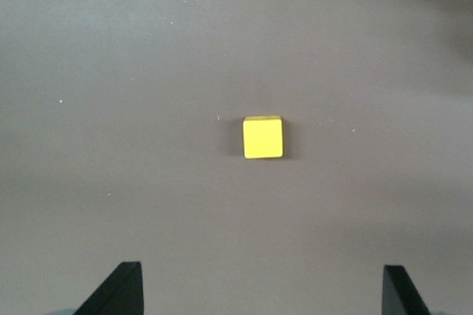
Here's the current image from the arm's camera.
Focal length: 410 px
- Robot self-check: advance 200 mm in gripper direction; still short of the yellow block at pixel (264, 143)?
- yes
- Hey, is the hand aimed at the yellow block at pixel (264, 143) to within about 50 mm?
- yes
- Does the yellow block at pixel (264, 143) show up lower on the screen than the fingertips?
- no
